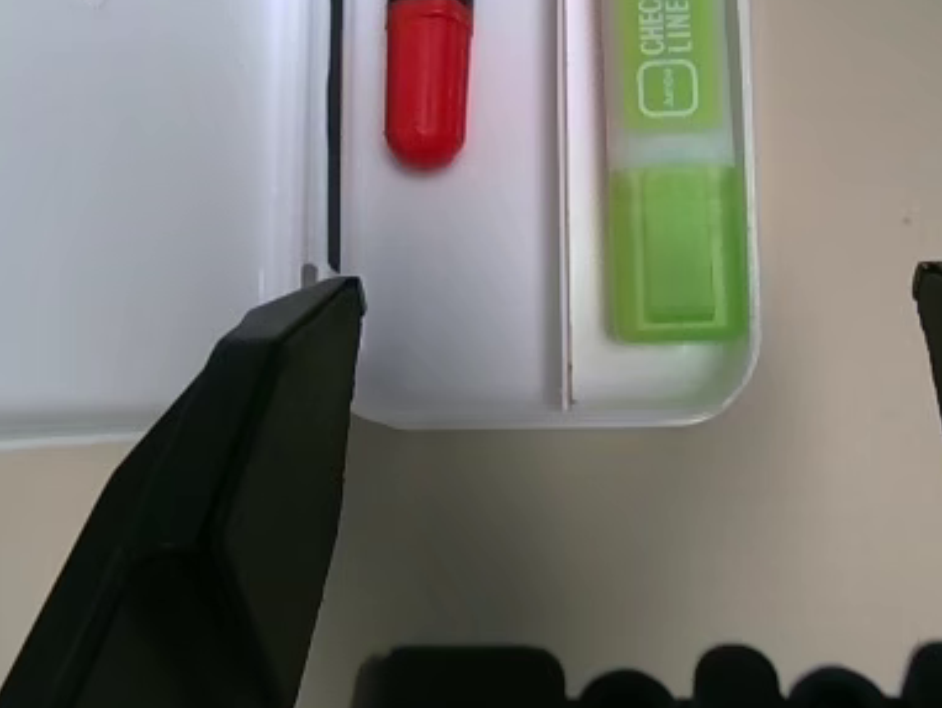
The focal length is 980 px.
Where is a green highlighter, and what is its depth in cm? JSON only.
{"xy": [676, 191], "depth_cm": 18.5}
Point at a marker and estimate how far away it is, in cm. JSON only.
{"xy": [430, 131], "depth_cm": 18.7}
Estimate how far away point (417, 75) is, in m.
0.188
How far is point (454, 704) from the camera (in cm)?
6.1
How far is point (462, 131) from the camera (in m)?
0.193
